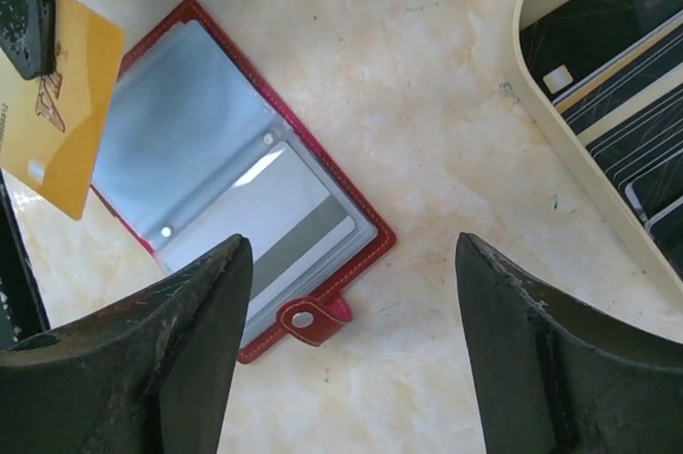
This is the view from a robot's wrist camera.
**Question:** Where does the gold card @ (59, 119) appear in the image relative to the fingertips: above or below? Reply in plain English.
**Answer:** In the image, the gold card @ (59, 119) is above the fingertips.

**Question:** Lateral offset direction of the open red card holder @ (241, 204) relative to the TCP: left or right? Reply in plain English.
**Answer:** In the photo, the open red card holder @ (241, 204) is found to the left of the gripper.

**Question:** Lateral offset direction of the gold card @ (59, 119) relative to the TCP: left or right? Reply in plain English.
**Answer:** In the photo, the gold card @ (59, 119) is found to the left of the gripper.

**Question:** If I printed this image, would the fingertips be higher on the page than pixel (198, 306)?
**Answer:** Yes.

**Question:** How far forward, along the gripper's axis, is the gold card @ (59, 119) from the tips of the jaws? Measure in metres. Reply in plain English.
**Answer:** Only counting the approach direction, the gold card @ (59, 119) is forward of the fingertip plane by 0.060 metres.

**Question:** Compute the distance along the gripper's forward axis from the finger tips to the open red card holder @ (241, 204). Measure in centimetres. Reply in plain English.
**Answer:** The forward offset of the open red card holder @ (241, 204) from the gripper's fingertips along the tool axis is 6.6 centimetres.

